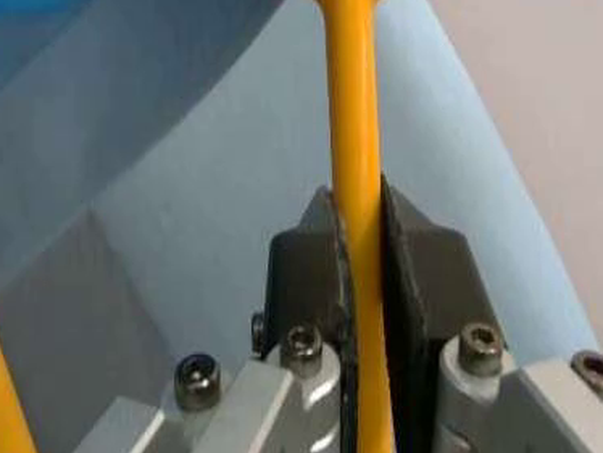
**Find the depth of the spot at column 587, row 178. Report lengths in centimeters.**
Roughly 58.3 centimeters

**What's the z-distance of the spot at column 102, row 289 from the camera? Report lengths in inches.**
Roughly 20.9 inches

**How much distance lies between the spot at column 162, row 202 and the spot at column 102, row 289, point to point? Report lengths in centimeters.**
Roughly 9.0 centimeters

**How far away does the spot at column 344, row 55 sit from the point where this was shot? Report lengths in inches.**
Roughly 4.6 inches

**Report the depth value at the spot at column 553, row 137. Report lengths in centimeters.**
Roughly 58.6 centimeters

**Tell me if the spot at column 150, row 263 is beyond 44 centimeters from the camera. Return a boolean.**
True

